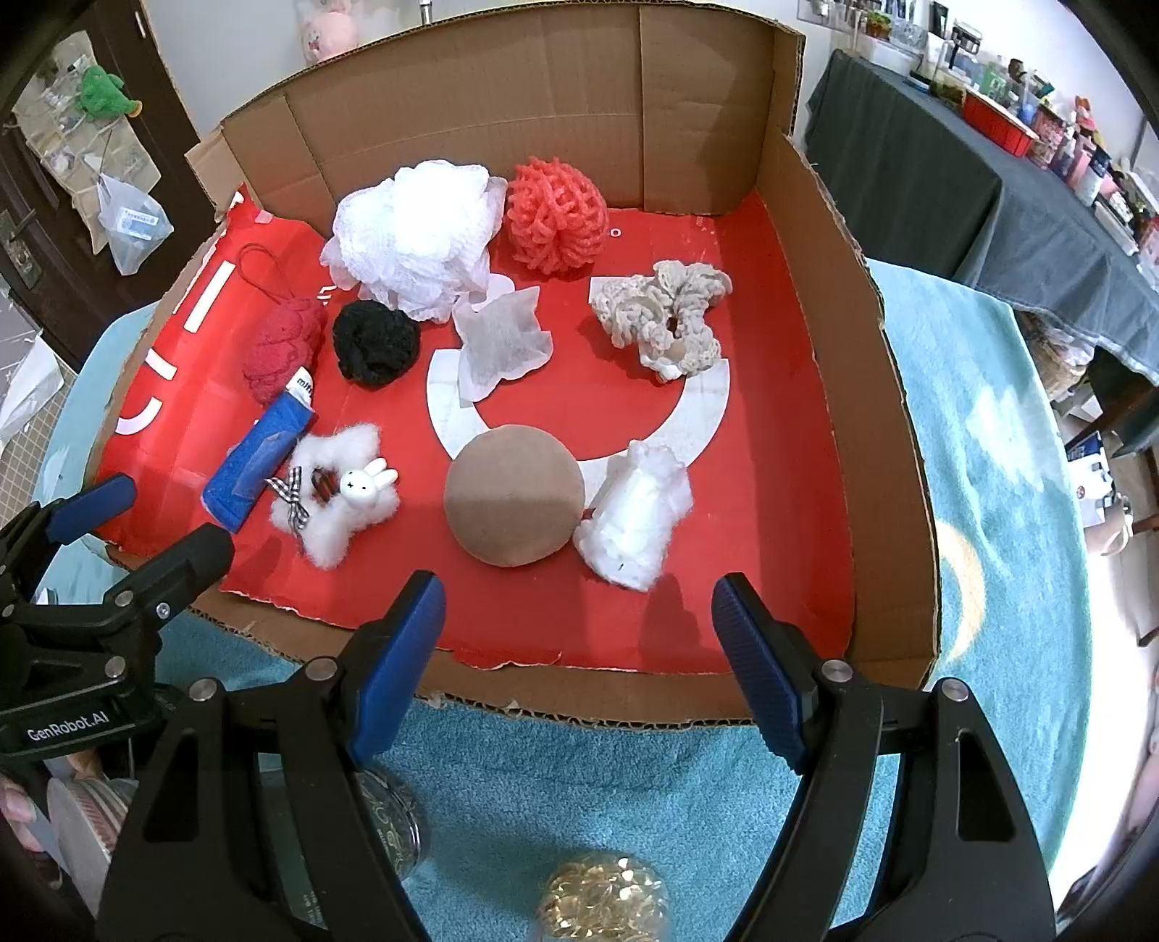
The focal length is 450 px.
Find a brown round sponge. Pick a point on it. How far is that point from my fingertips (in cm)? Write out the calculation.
Where the fingertips would meet: pixel (579, 585), depth ≈ 12.9 cm
Brown round sponge: pixel (513, 495), depth ≈ 16.1 cm
Forward = object depth - fingertip depth = 16.1 - 12.9 = 3.2 cm
Right of the fingertips ≈ -2.4 cm
Down from the fingertips ≈ -2.5 cm
Total distance = √(forward² + right² + down²) = √(3.2² + (-2.4)² + (-2.5)²) = 4.7 cm
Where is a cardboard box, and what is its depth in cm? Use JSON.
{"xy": [674, 103], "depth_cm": 17.6}
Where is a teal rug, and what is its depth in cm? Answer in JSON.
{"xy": [516, 796], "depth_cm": 12.5}
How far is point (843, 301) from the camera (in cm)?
12.7
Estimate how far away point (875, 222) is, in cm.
60.6
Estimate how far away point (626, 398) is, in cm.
18.8
